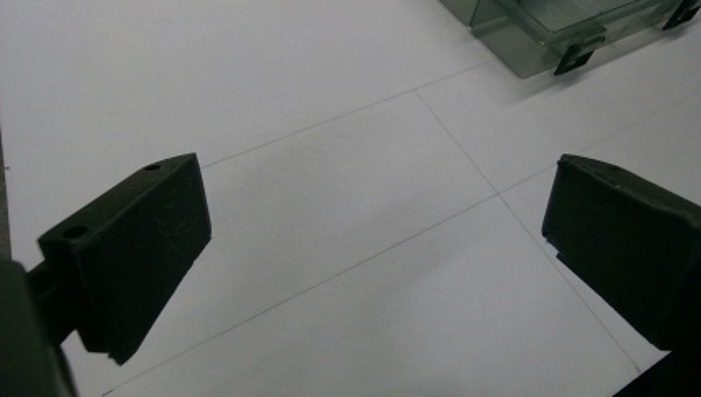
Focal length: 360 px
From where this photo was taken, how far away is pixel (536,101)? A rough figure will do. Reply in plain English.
The z-distance from the camera to pixel (536,101) is 25 cm.

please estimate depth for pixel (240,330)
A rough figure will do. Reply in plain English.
Pixel (240,330) has a depth from the camera of 17 cm.

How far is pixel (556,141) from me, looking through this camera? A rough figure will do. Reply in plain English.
The distance between the lens and pixel (556,141) is 23 cm.

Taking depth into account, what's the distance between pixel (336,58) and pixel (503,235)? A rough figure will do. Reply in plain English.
As the crow flies, pixel (336,58) to pixel (503,235) is 17 cm.

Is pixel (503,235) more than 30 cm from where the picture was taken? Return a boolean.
False

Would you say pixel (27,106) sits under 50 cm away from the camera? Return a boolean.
True

